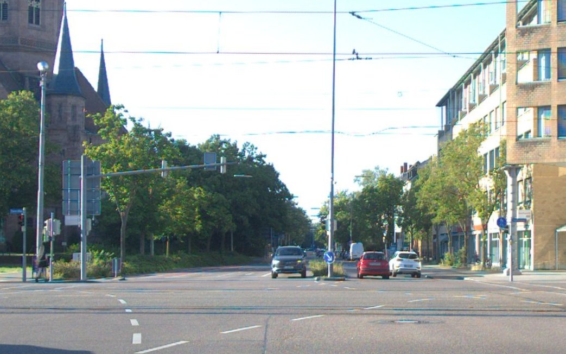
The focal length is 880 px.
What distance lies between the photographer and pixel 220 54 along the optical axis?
20.1 meters

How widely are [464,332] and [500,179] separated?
5323cm

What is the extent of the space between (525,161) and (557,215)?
1133 cm

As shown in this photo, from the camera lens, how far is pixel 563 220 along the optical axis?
214ft

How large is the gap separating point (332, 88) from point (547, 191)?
2671 centimetres

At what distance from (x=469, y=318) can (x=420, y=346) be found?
5.66 metres

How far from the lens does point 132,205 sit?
2794 inches

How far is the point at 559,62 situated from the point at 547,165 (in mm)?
12124

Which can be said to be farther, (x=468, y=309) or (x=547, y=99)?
(x=547, y=99)

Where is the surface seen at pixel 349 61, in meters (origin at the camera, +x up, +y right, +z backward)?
(2.72, 1.65, -21.77)

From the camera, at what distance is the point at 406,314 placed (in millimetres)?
18448

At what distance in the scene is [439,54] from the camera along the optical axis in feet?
65.0

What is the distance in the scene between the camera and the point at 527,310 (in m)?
19.3

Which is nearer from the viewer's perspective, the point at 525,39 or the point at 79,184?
the point at 79,184

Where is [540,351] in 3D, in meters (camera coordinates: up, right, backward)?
(-2.21, 3.45, -11.44)

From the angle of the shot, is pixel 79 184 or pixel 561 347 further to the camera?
pixel 79 184

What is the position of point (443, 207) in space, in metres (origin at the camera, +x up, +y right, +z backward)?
(-2.48, 13.95, -75.72)

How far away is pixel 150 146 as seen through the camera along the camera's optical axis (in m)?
68.9

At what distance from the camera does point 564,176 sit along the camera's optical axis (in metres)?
65.6

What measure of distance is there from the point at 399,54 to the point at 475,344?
9112mm

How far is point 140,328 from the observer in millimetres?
15338

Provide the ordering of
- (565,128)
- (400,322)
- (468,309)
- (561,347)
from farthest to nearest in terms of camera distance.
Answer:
(565,128)
(468,309)
(400,322)
(561,347)

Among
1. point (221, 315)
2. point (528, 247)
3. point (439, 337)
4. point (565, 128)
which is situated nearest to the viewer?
point (439, 337)
